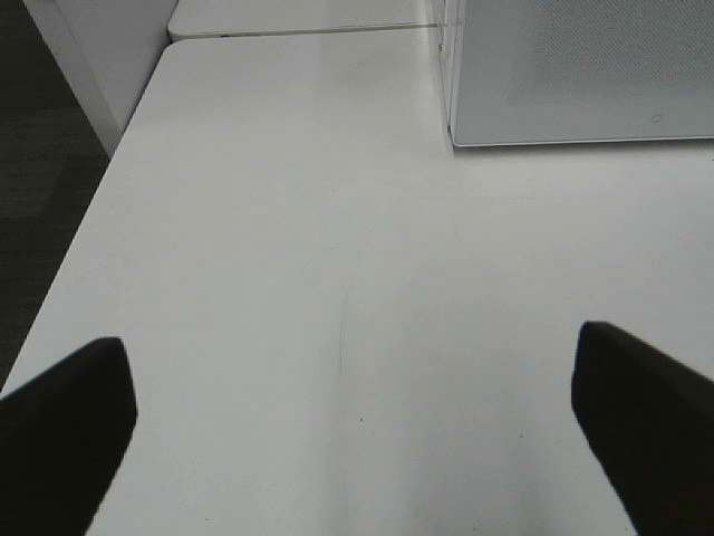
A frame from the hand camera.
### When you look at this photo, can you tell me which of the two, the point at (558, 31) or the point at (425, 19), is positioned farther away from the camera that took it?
The point at (425, 19).

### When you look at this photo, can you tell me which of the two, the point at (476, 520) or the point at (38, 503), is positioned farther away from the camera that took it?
The point at (476, 520).

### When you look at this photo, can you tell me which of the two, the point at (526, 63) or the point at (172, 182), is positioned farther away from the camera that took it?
The point at (172, 182).

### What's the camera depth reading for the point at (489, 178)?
52.1 cm.

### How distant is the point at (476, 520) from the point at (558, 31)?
35.8 cm.

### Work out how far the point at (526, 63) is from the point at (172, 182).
34.7 cm.

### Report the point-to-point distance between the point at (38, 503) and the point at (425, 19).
72.7 cm.

